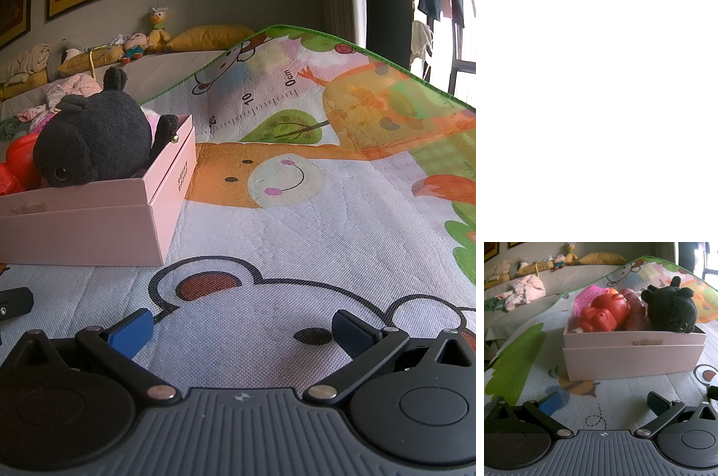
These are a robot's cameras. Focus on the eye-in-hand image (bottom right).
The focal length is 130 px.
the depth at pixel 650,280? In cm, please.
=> Close to 52.9 centimetres.
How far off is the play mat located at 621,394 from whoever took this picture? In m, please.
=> I'd say 0.157 metres.
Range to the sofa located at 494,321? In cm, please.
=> It's about 76.9 centimetres away.
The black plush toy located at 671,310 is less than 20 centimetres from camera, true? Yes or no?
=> yes
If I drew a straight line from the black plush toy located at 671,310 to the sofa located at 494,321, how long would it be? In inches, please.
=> It comes to 44.1 inches.
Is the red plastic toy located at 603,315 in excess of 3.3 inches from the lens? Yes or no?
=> yes
